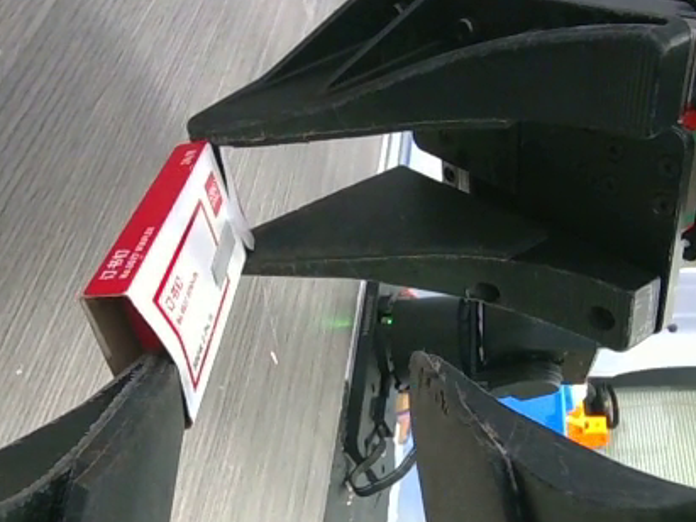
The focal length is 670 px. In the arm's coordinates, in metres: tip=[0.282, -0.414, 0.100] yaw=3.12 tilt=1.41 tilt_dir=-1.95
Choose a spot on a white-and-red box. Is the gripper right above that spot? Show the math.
White-and-red box: pixel (160, 295)
Spot straight below the gripper: (14, 388)
Gap right in the picture ≈ -0.027 m (measured in the arm's xy plane; from this camera angle, the point appears right of the landing spot)
Gap up in the picture ≈ 0.010 m
Picture right, in the arm's axes = (cos(yaw), sin(yaw)) = (cos(3.12), sin(3.12)) = (-1.000, 0.022)
Picture up, in the arm's axes = (-sin(yaw), cos(yaw)) = (-0.022, -1.000)
Move = gap right · picture right + gap up · picture up = -0.027 · (-1.000, 0.022) + 0.010 · (-0.022, -1.000) = (0.027, -0.011) m
New position = tip + move = (0.282, -0.414) + (0.027, -0.011) = (0.309, -0.425) m
Length of the move = √(0.027² + (-0.011)²) = 0.029 m
Lined up (within 0.02 m)? 0.029 ≥ 0.02, so no
